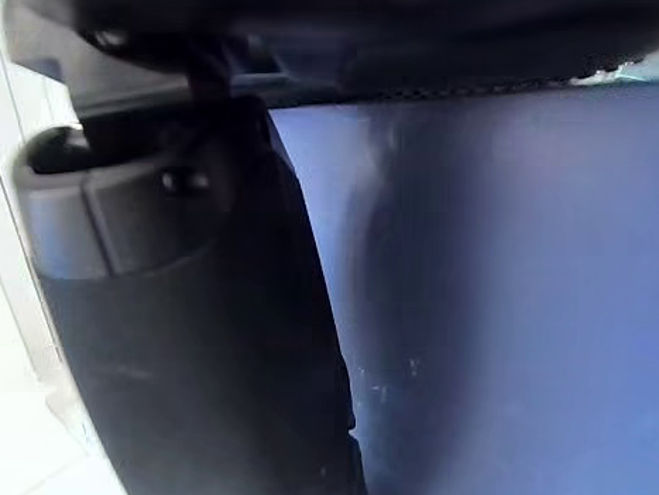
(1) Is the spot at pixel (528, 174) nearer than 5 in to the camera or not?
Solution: Yes.
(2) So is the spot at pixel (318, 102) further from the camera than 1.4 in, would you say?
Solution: Yes.
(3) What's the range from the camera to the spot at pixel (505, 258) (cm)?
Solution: 8.1 cm.
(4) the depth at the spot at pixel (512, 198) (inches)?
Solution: 3.0 in.
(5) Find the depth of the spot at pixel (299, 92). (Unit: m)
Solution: 0.073 m.
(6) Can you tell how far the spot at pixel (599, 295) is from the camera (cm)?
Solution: 7.3 cm.
